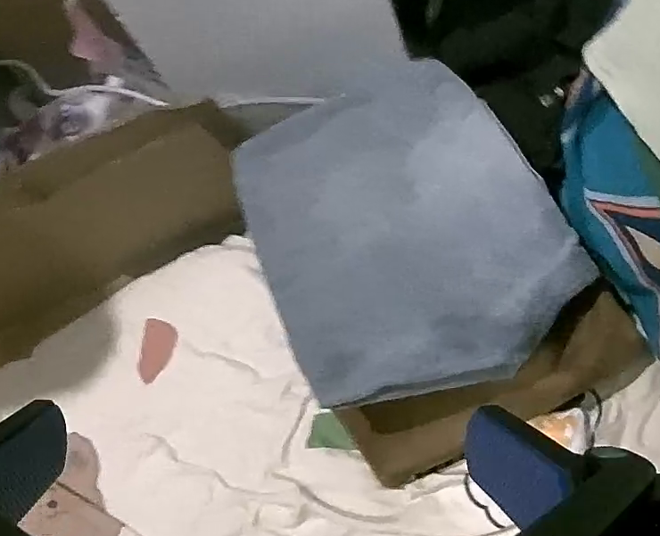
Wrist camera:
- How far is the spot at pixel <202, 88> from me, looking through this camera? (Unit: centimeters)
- Approximately 62.5 centimeters
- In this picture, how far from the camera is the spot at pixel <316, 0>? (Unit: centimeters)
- Approximately 58.4 centimeters
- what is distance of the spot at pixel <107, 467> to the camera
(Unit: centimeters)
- Approximately 69.0 centimeters
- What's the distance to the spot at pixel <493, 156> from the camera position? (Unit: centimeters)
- Approximately 56.2 centimeters
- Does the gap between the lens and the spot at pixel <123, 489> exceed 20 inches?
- Yes
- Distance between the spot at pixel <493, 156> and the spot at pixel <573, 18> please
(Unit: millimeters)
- Approximately 213 millimeters
